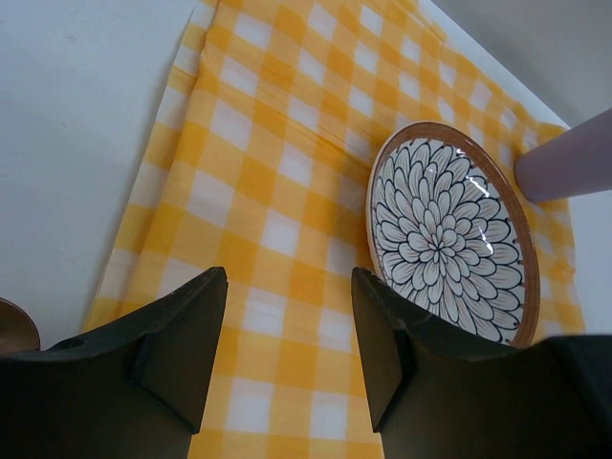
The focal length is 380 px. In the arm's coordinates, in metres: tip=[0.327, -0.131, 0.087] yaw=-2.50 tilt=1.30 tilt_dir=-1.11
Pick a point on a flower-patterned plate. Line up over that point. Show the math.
Flower-patterned plate: pixel (449, 236)
Spot straight below the gripper: (226, 304)
Error right in the image ≈ 0.198 m
Error up in the image ≈ 0.076 m
Image right, in the arm's axes = (cos(yaw), sin(yaw)) = (cos(-2.50), sin(-2.50)) = (-0.801, -0.598)
Image up, in the arm's axes = (-sin(yaw), cos(yaw)) = (0.598, -0.801)
Move = error right * image right + error up * image up = 0.198 * (-0.801, -0.598) + 0.076 * (0.598, -0.801) = (-0.113, -0.179) m
Target = tip + move = (0.327, -0.131) + (-0.113, -0.179) = (0.214, -0.310) m
Length of the move = sqrt((-0.113)^2 + (-0.179)^2) = 0.212 m
Lined up already (within 0.02 m)? 0.212 >= 0.02, so no
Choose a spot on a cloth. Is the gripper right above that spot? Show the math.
Cloth: pixel (302, 85)
Spot straight below the gripper: (226, 304)
Error right in the image ≈ 0.042 m
Error up in the image ≈ 0.165 m
Image right, in the arm's axes = (cos(yaw), sin(yaw)) = (cos(-2.50), sin(-2.50)) = (-0.801, -0.598)
Image up, in the arm's axes = (-sin(yaw), cos(yaw)) = (0.598, -0.801)
Move = error right * image right + error up * image up = 0.042 * (-0.801, -0.598) + 0.165 * (0.598, -0.801) = (0.065, -0.157) m
Target = tip + move = (0.327, -0.131) + (0.065, -0.157) = (0.392, -0.288) m
Length of the move = sqrt(0.065^2 + (-0.157)^2) = 0.170 m
Lined up (within 0.02 m)? 0.170 >= 0.02, so no
